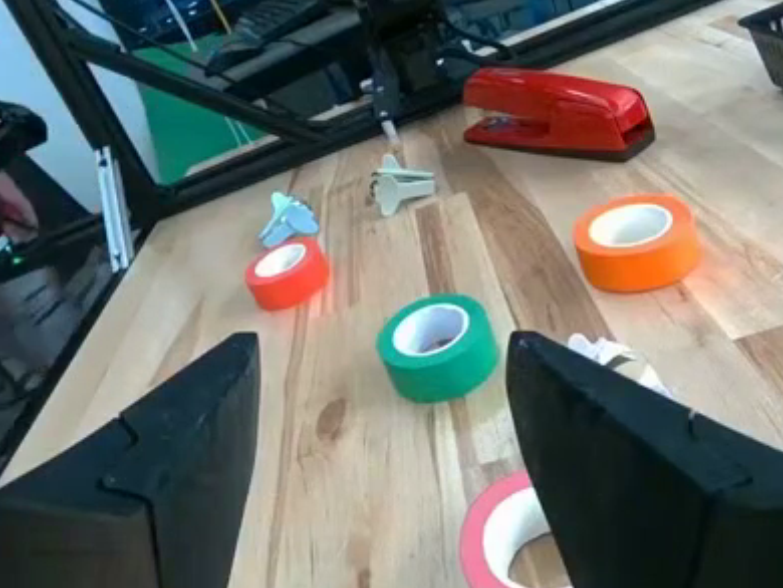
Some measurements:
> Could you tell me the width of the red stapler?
approximately 60mm
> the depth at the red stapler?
approximately 497mm
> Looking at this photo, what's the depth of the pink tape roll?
approximately 239mm
